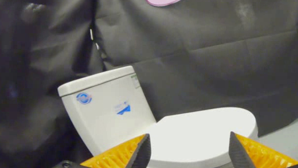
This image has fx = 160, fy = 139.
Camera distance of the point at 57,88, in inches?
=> 23.7 in.
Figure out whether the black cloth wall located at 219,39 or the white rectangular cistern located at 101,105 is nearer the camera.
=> The white rectangular cistern.
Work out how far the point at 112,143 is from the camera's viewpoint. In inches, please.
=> 20.1 in.
